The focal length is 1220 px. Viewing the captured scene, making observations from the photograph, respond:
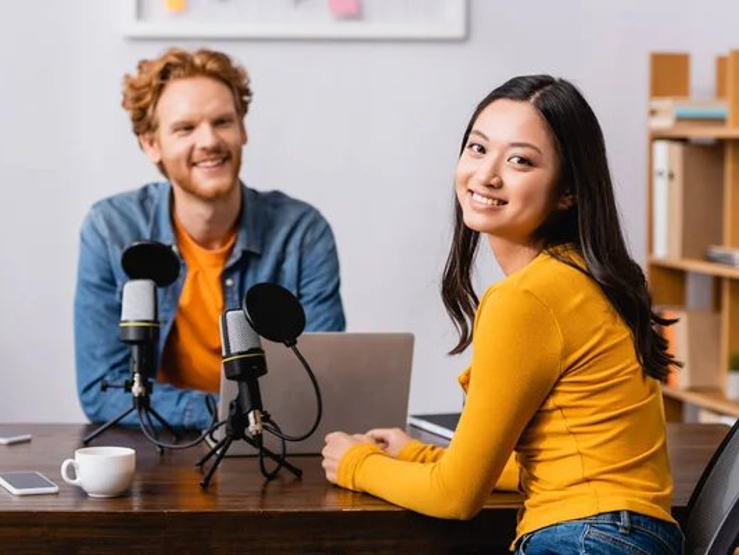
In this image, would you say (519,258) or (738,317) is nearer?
(519,258)

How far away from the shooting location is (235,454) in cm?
200

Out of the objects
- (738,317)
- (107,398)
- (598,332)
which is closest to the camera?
(598,332)

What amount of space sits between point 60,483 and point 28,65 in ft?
7.49

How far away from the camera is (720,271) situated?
358cm

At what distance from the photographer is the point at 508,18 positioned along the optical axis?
3.90 m

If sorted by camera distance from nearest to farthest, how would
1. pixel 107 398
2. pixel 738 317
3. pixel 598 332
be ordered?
pixel 598 332
pixel 107 398
pixel 738 317

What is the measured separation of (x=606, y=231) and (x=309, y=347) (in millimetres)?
526

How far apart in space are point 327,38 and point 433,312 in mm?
938

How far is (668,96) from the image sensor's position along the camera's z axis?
3967 millimetres

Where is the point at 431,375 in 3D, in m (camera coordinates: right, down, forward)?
(0.20, 0.32, 3.99)

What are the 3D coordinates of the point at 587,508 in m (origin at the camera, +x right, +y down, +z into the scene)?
(0.28, 0.30, 1.60)

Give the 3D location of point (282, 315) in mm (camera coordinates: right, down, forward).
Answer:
(-131, 57, 1836)

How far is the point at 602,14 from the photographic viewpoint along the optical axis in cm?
397

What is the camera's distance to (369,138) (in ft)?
12.8

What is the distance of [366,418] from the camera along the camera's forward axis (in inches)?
80.5

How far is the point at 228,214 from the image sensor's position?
2.69 meters

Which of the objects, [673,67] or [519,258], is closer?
[519,258]

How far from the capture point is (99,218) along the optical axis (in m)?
2.64

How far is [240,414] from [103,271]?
2.73ft

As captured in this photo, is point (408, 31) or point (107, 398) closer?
point (107, 398)

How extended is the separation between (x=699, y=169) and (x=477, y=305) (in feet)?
7.29

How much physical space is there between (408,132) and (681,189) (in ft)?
2.87
